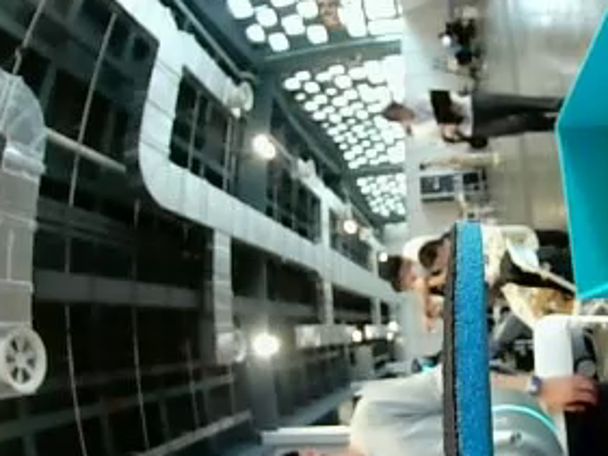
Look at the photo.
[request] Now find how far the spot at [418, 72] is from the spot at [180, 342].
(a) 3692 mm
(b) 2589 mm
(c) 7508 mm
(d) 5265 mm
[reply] d
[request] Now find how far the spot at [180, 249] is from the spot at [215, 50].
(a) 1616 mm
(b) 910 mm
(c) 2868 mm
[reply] c
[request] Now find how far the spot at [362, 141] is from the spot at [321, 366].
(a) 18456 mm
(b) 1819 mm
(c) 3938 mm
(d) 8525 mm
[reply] c
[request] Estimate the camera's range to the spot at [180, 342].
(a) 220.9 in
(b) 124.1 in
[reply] a
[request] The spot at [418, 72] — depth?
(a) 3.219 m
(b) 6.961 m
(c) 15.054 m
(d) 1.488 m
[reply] b
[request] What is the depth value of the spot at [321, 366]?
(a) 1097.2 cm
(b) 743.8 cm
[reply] b
